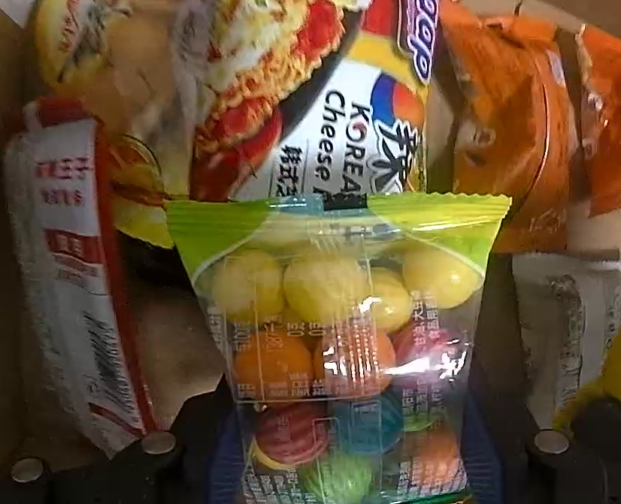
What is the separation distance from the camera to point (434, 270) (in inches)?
3.66

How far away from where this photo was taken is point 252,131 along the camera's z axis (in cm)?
13.4

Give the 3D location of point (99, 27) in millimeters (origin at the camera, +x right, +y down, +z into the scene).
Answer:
(-66, -67, 118)

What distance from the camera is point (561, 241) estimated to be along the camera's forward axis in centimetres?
19.3

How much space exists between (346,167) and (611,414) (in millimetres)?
106

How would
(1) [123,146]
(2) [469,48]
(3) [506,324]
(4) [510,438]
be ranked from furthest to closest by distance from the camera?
(3) [506,324] > (2) [469,48] > (1) [123,146] > (4) [510,438]

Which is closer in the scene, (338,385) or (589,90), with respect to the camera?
(338,385)

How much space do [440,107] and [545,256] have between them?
0.082 m

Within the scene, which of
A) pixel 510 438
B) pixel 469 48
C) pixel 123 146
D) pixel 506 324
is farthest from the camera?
pixel 506 324

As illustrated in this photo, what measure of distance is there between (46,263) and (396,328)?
0.350 ft

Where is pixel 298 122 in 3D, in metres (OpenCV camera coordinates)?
(-0.004, -0.039, 0.135)

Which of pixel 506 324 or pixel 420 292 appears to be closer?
pixel 420 292

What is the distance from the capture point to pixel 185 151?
120 millimetres

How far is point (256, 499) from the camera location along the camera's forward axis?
0.340 feet

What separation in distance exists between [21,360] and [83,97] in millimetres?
110

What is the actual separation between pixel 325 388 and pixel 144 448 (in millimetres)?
40

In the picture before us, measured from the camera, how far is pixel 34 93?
13.0cm

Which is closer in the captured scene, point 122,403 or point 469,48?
point 122,403

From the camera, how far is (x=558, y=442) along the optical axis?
0.240 feet

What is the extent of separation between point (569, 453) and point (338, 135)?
107 millimetres

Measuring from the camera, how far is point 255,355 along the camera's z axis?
0.313 ft

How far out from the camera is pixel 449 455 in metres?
0.099

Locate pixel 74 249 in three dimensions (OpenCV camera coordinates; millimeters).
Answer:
(-66, 0, 117)
